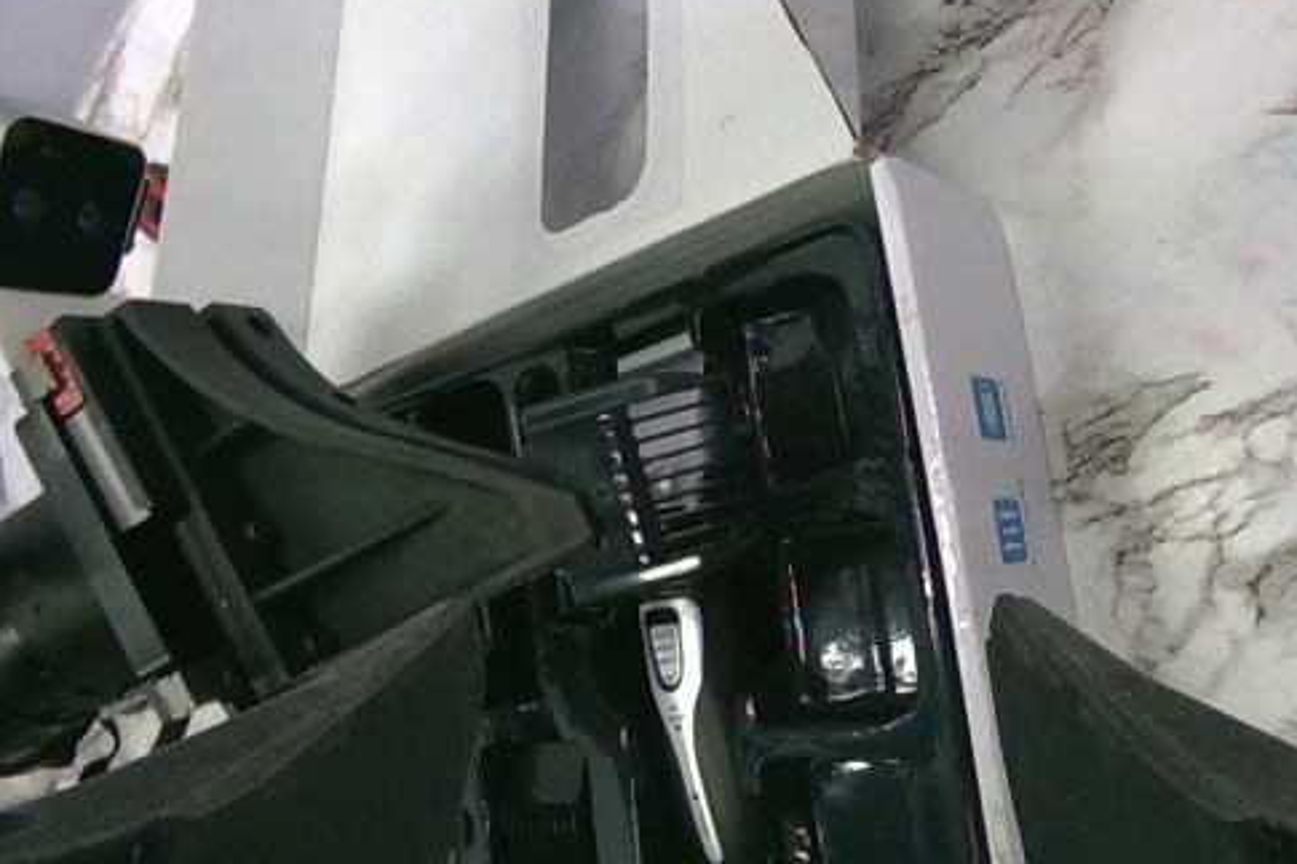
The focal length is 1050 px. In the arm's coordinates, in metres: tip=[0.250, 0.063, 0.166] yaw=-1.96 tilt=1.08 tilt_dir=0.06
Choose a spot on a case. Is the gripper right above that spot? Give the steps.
Case: at (945, 504)
Going straight down, the gripper lands at: (1124, 579)
Gap right in the image ~ -0.017 m
Gap up in the image ~ 0.019 m
Image right, in the arm's axes = (cos(yaw), sin(yaw)) = (cos(-1.96), sin(-1.96)) = (-0.379, -0.925)
Image up, in the arm's axes = (-sin(yaw), cos(yaw)) = (0.925, -0.379)
Move = gap right * image right + gap up * image up = -0.017 * (-0.379, -0.925) + 0.019 * (0.925, -0.379) = (0.024, 0.009) m
Target = tip + move = (0.250, 0.063) + (0.024, 0.009) = (0.274, 0.072) m
Distance to move = sqrt(0.024**2 + 0.009**2) = 0.026 m
Lined up (within 0.02 m)? 0.026 >= 0.02, so no
